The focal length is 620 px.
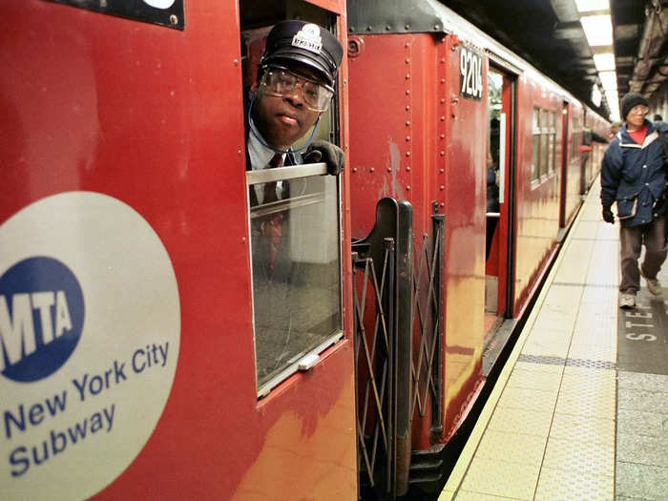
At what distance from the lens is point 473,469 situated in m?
3.39

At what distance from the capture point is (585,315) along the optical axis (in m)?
6.12

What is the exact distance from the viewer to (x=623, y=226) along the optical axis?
600 centimetres

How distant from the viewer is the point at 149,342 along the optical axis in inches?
47.1

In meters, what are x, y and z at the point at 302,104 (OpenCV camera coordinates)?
(-0.09, -0.42, 1.77)

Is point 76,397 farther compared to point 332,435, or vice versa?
point 332,435

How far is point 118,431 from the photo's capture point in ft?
3.71

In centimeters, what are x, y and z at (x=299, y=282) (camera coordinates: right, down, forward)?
(-11, 10, 192)

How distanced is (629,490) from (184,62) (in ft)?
9.86

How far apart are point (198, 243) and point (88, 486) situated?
52 cm

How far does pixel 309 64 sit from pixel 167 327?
0.84 m

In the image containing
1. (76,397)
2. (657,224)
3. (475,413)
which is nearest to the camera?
(76,397)

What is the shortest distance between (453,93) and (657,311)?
423cm

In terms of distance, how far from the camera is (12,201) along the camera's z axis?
2.98 ft

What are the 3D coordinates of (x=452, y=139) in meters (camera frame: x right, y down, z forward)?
(0.58, -0.54, 3.04)

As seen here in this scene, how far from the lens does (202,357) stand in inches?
53.6

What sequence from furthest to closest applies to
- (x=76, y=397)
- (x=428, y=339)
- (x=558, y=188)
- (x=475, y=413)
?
(x=558, y=188) → (x=475, y=413) → (x=428, y=339) → (x=76, y=397)

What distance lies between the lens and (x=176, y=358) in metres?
1.28

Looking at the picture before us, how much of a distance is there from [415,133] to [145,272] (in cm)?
200

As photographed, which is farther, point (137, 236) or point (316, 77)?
point (316, 77)

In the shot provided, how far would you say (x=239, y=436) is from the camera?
151 centimetres

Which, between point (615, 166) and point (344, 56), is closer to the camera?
point (344, 56)

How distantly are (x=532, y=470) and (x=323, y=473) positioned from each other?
1.81 m
